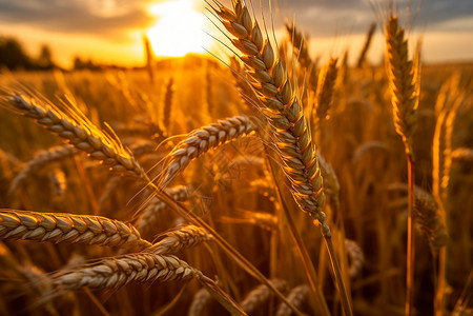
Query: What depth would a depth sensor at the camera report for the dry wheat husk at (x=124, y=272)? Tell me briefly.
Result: Somewhere near 0.244 m.
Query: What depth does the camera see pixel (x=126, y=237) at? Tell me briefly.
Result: 0.270 m from the camera.
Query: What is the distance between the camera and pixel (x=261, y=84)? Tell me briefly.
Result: Roughly 0.242 m from the viewpoint.
